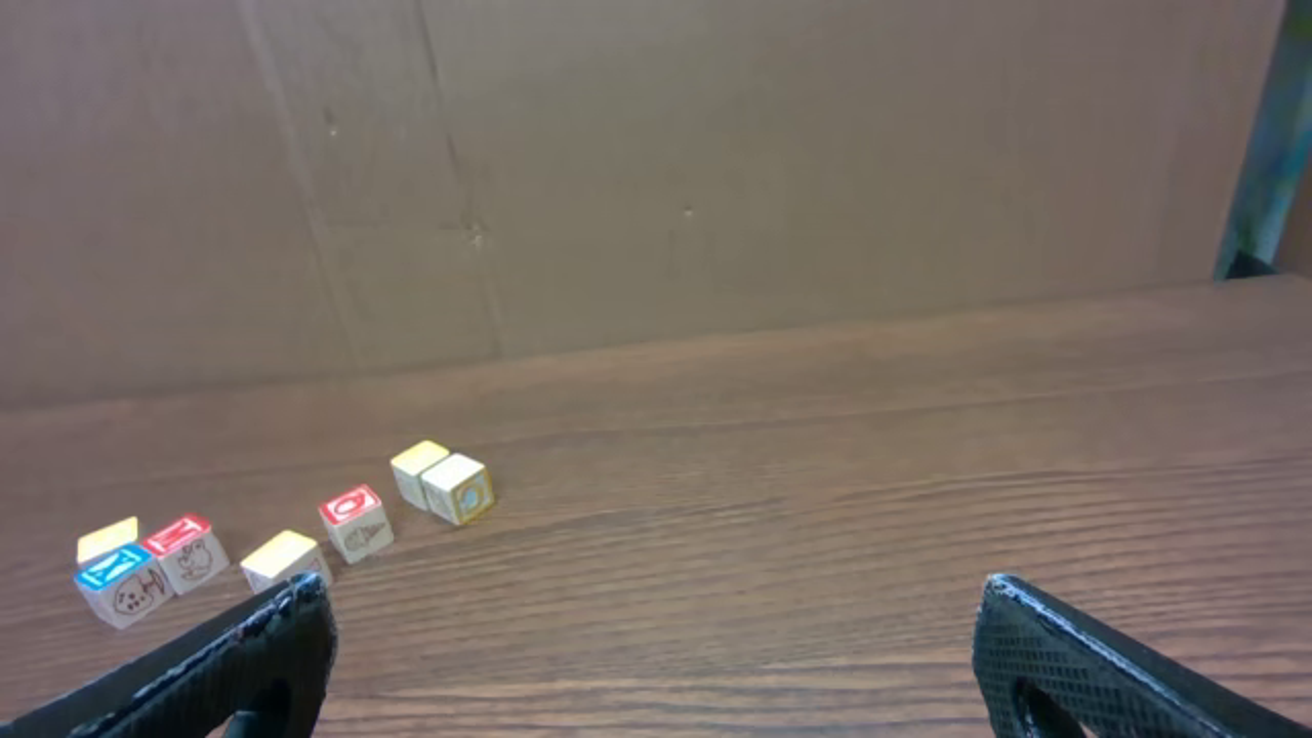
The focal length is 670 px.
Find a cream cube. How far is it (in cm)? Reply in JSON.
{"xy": [290, 556], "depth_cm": 36.4}
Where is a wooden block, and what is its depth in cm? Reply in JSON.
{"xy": [189, 552], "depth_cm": 39.0}
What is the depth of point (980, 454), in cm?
41.5
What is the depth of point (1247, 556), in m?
0.318
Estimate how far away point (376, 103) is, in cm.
55.3
